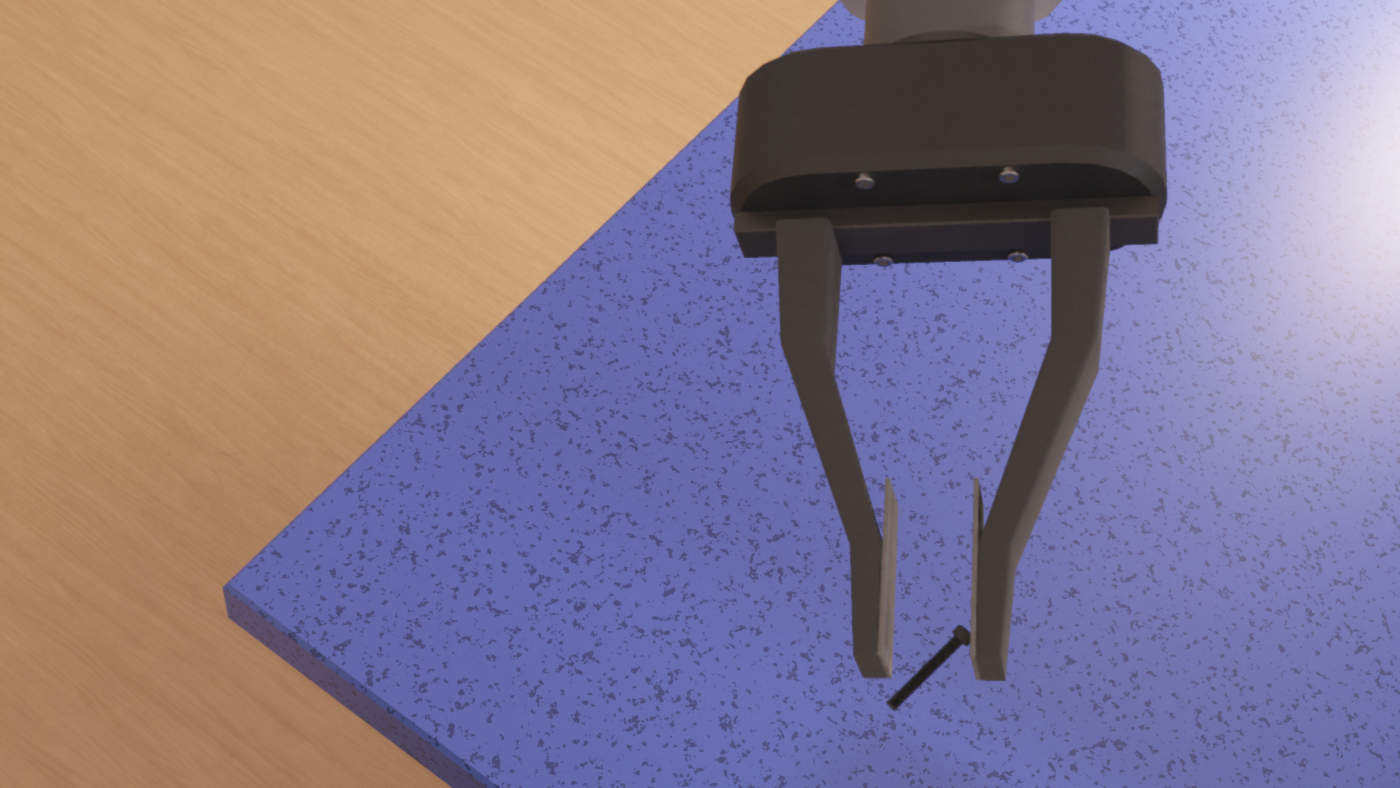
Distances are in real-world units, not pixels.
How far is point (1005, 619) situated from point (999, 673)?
0.01 meters

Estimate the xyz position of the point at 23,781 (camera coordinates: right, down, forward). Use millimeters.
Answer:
(-561, 321, 1481)

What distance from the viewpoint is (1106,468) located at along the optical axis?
31.02 inches

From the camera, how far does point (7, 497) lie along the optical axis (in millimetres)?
1629

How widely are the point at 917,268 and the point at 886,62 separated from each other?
41.2cm

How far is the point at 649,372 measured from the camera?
2.581 ft

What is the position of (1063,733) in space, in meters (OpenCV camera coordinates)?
(0.145, 0.135, 0.711)

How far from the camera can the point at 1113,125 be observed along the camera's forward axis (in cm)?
41.5

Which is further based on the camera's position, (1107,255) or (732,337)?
(732,337)

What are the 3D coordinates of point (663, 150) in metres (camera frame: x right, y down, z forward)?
(-0.040, -0.269, 1.975)

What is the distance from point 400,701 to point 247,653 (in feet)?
3.08

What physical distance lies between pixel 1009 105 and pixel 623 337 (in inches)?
15.47

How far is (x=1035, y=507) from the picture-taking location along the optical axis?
40.3 centimetres

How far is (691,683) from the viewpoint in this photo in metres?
0.70

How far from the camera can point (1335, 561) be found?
77.5 cm

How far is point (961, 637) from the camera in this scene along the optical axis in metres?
0.39

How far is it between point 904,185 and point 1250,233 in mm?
505

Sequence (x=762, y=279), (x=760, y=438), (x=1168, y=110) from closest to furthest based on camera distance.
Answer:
(x=760, y=438), (x=762, y=279), (x=1168, y=110)

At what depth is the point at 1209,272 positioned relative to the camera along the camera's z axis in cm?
86.3

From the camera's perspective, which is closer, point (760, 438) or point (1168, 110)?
point (760, 438)

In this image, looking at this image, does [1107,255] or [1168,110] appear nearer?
[1107,255]

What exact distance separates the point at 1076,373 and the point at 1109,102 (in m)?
0.07

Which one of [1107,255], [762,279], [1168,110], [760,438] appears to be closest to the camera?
[1107,255]
